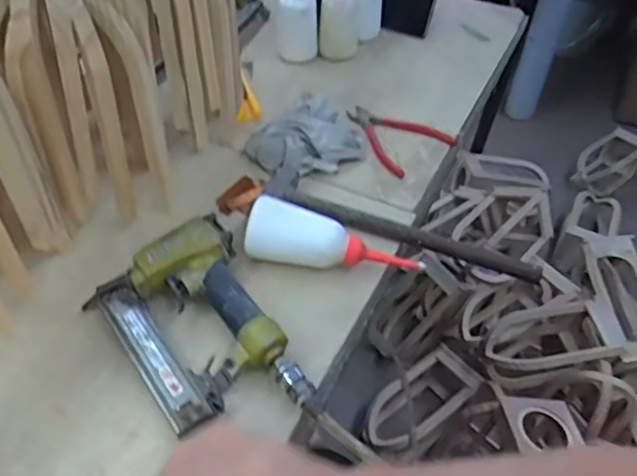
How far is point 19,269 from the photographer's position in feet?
1.682

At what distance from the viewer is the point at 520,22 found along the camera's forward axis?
1.029 metres

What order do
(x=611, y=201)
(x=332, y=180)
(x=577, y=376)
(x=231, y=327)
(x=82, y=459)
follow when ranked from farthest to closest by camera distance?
(x=611, y=201), (x=577, y=376), (x=332, y=180), (x=231, y=327), (x=82, y=459)

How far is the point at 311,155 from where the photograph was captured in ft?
2.325

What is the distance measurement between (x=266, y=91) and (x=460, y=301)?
0.661 metres

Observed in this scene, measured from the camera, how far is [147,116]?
0.579 metres

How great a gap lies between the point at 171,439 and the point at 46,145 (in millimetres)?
297

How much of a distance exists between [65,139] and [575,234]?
1.285m

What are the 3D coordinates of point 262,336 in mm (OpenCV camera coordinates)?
(-49, 85, 489)

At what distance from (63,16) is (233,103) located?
0.932ft

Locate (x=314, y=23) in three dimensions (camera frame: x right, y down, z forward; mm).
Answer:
(-6, -333, 901)

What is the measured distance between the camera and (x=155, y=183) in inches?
24.82

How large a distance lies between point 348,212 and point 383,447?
65.7cm

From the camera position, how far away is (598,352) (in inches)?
42.80

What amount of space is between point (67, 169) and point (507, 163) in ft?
4.191

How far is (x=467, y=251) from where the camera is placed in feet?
2.014

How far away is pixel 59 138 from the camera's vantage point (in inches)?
20.99

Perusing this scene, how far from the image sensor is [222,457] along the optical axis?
14.95 inches

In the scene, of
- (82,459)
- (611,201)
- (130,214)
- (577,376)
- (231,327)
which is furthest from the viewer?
(611,201)

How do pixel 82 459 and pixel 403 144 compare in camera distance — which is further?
pixel 403 144

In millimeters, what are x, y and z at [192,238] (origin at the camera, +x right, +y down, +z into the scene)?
(-127, 0, 573)

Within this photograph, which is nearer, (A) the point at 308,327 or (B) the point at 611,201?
(A) the point at 308,327

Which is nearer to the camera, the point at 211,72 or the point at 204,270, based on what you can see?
the point at 204,270
